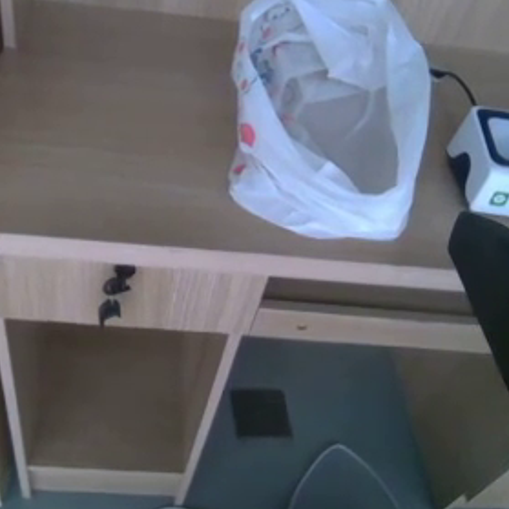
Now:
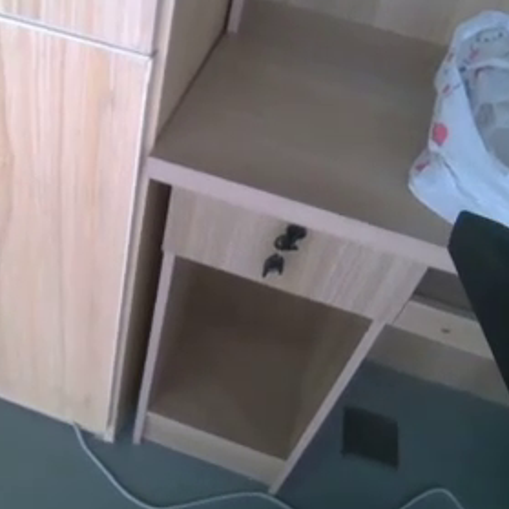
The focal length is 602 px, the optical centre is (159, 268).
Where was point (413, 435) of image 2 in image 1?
[298, 401]
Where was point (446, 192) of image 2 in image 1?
[268, 195]
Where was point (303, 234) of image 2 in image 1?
[132, 271]
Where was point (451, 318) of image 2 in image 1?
[304, 315]
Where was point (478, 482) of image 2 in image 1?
[366, 429]
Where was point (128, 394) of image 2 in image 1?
[2, 457]
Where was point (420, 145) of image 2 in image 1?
[232, 146]
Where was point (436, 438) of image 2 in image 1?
[320, 398]
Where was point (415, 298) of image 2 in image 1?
[263, 305]
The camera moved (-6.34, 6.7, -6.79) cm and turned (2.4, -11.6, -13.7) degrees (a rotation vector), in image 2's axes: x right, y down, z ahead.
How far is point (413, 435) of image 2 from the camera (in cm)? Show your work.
In image 1: (298, 401)
Lens distortion: small
Without the rotation = (298, 401) rotated by (-2.4, 11.6, 13.7) degrees = (393, 484)
Disparity in y = 484 - 435 = 49 px
Pixels from centre = 484 - 268 = 216 px
Depth = (focal length × move down - pixels from centre × move ahead) / disparity = (602 × 6.7 - 216 × (-6.79)) / 49 = (4033.4 - (-1466.64)) / 49 = 5500.04 / 49 = 112.2 cm
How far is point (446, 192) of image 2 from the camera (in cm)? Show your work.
In image 1: (268, 195)
Lens distortion: small
Without the rotation = (268, 195) rotated by (-2.4, 11.6, 13.7) degrees = (411, 261)
Disparity in y = 261 - 192 = 69 px
Pixels from centre = 261 - 268 = -7 px
Depth = (focal length × move down - pixels from centre × move ahead) / disparity = (602 × 6.7 - (-7) × (-6.79)) / 69 = (4033.4 - 47.53) / 69 = 3985.87 / 69 = 57.8 cm
